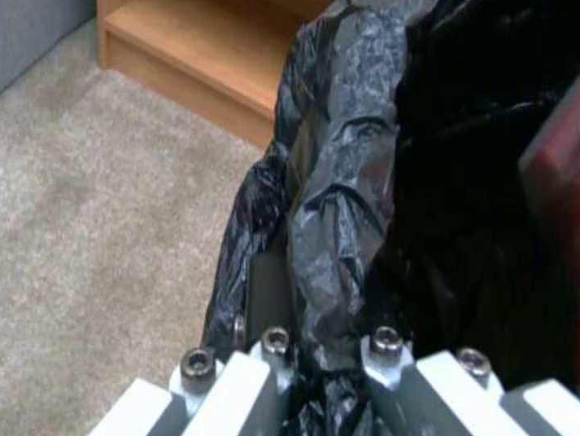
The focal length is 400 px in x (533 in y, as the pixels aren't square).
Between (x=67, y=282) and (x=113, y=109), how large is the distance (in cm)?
25.3

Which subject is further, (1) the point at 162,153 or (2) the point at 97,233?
(1) the point at 162,153

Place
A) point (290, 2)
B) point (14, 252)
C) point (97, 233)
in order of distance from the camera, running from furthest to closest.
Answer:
point (290, 2), point (97, 233), point (14, 252)

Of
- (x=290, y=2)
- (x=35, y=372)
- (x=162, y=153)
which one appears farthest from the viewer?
(x=290, y=2)

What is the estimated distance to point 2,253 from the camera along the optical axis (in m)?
0.421

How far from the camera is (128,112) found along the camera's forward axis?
2.014ft

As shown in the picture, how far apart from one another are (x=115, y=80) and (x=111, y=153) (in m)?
0.139

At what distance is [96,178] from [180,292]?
0.176 meters

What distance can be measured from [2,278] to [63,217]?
8.8 cm

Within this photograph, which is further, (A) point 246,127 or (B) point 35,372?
(A) point 246,127

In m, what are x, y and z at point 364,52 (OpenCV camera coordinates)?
(0.024, -0.041, 0.136)

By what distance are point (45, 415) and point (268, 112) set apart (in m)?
0.420

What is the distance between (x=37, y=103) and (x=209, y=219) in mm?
286

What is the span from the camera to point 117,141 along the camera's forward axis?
1.873 ft

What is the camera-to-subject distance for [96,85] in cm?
62.4

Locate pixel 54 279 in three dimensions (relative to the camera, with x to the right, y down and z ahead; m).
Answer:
(-0.263, 0.051, 0.426)

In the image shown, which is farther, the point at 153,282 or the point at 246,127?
the point at 246,127

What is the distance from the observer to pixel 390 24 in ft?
0.466

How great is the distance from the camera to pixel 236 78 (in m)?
0.636

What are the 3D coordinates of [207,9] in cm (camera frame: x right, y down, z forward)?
(-15.1, -28.5, 73.1)

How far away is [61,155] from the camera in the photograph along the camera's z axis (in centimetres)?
52.4

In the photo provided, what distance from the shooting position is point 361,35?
13.8 cm

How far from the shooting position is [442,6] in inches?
5.89
